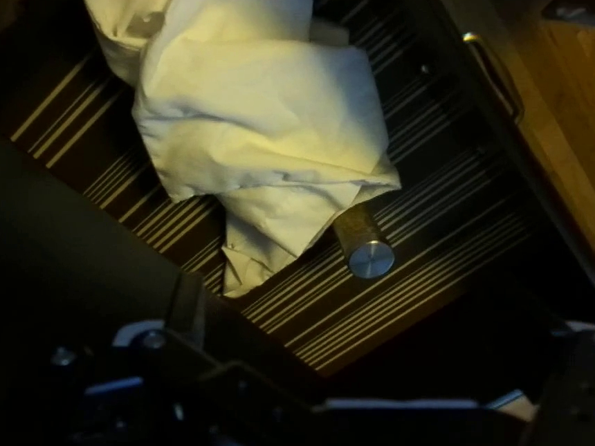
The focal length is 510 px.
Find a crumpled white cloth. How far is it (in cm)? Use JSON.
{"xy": [266, 115], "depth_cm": 40.5}
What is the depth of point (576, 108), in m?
1.32
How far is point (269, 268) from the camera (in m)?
0.57
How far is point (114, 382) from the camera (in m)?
0.11
